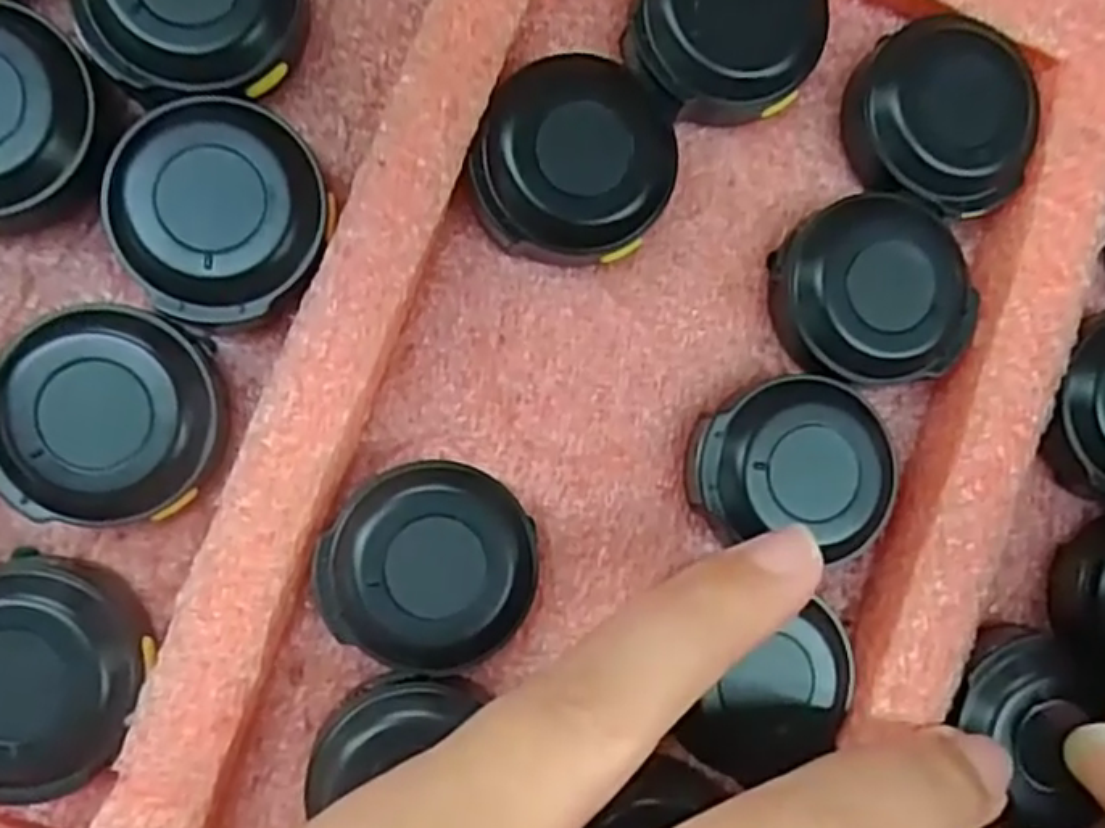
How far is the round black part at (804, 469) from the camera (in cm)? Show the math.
Edge pixels: (685, 469), (896, 469)
True size: about 3.2 cm
Size in the image = 896 - 685 = 211 px
Focal length: about 960 px
Distance = focal length * true size / size in the image = 960 * 3.2 / 211 = 14.6 cm
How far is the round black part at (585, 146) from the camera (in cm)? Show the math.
Edge pixels: (573, 52), (573, 265)
True size: about 3.2 cm
Size in the image = 265 - 52 = 213 px
Distance = focal length * true size / size in the image = 960 * 3.2 / 213 = 14.4 cm
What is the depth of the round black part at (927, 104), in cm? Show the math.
Edge pixels: (950, 12), (950, 217)
True size: about 3.2 cm
Size in the image = 217 - 12 = 205 px
Distance = focal length * true size / size in the image = 960 * 3.2 / 205 = 15.0 cm
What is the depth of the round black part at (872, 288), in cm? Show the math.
Edge pixels: (767, 294), (978, 294)
True size: about 3.3 cm
Size in the image = 978 - 767 = 211 px
Distance = focal length * true size / size in the image = 960 * 3.3 / 211 = 15.0 cm
